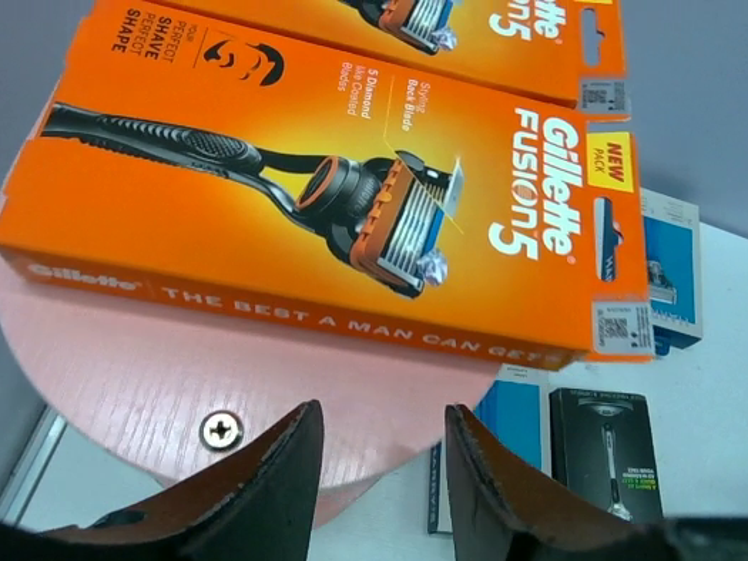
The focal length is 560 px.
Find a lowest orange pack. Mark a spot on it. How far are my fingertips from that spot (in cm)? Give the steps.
Where the fingertips would meet: at (385, 412), depth ≈ 14.9 cm
Lowest orange pack: at (218, 167), depth ≈ 16.4 cm
Forward = object depth − fingertip depth = 16.4 − 14.9 = 1.5 cm
Right of the fingertips ≈ -5.0 cm
Down from the fingertips ≈ -7.0 cm
Distance = √(forward² + right² + down²) = √(1.5² + (-5.0)² + (-7.0)²) = 8.7 cm
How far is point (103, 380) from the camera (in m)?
0.16
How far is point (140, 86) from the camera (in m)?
0.17
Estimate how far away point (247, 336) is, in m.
0.17
